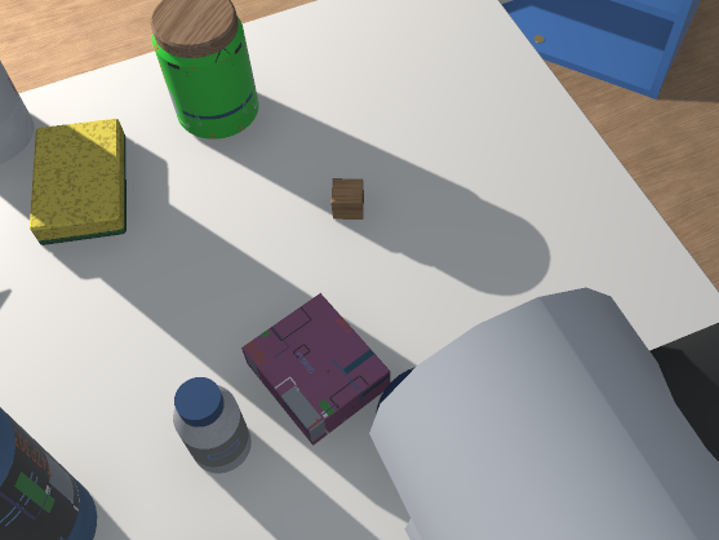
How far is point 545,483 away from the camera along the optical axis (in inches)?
9.90

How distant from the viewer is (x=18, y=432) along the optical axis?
0.51 metres

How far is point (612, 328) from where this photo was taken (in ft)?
0.93

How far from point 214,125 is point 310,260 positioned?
0.510 ft

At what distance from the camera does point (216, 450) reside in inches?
23.45

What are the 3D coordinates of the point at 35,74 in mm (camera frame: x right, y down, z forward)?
(-648, -393, 1776)

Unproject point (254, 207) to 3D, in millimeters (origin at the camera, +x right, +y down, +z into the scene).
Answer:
(-90, -54, 756)

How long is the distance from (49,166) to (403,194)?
0.994ft

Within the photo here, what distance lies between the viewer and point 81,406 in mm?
668

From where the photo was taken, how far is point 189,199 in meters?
0.76

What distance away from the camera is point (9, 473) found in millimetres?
488

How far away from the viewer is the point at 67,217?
2.386 feet

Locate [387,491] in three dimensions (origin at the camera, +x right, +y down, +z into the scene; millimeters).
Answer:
(21, 159, 622)

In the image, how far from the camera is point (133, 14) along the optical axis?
6.087 feet
